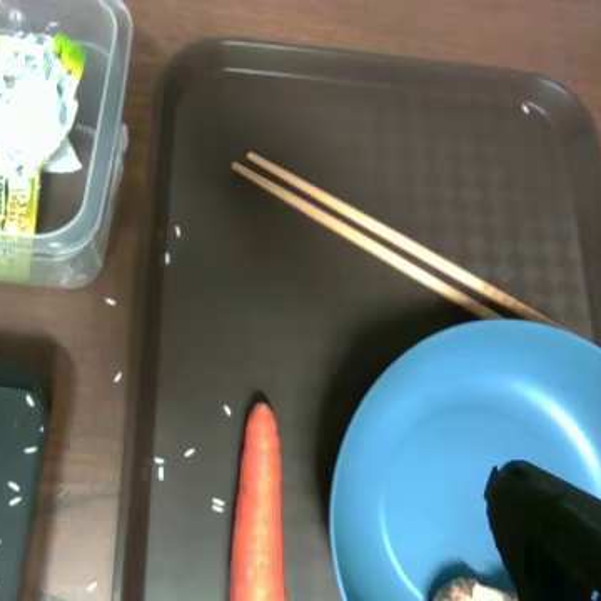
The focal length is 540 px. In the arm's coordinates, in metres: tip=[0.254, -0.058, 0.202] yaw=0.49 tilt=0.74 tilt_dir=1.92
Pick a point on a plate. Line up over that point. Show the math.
Plate: at (506, 391)
Going straight down, the gripper lands at: (179, 465)
Gap right in the picture ≈ 0.186 m
Gap up in the picture ≈ 0.043 m
Picture right, in the arm's axes = (cos(yaw), sin(yaw)) = (cos(0.49), sin(0.49)) = (0.882, 0.471)
Picture up, in the arm's axes = (-sin(yaw), cos(yaw)) = (-0.471, 0.882)
Move = gap right × picture right + gap up × picture up = 0.186 × (0.882, 0.471) + 0.043 × (-0.471, 0.882) = (0.144, 0.126) m
New position = tip + move = (0.254, -0.058) + (0.144, 0.126) = (0.398, 0.068) m
Distance to move = √(0.144² + 0.126²) = 0.191 m
Lined up before moving (within 0.02 m)? 0.191 ≥ 0.02, so no
